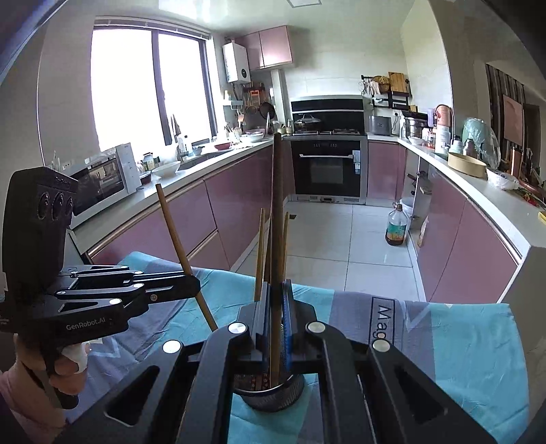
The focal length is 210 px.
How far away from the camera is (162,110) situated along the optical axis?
1380 millimetres

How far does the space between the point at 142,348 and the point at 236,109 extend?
2.472 metres

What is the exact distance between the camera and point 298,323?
0.084 m

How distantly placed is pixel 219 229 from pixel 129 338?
101.9 cm

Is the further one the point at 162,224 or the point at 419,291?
the point at 419,291

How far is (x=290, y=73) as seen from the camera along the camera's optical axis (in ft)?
6.977

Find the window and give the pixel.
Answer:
(150, 85)

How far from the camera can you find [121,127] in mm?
1064

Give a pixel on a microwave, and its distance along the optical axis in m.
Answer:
[102,181], 0.656 m

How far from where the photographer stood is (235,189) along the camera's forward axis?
4.651 feet

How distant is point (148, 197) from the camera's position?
0.743 meters

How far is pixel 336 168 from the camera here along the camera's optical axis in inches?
84.14

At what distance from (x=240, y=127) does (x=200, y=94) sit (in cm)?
62.3

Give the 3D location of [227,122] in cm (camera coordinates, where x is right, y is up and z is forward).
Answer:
(-52.7, 127.4, 205.3)

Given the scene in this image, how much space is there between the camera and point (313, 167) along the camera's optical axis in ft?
7.294

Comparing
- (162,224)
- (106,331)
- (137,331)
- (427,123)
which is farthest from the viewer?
(427,123)

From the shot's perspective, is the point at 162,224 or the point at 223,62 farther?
the point at 223,62

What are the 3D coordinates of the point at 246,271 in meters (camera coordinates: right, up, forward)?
(-0.213, -0.263, 1.551)

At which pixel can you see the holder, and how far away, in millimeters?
(273, 393), 134 millimeters

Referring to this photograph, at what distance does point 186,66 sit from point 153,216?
6.021 feet
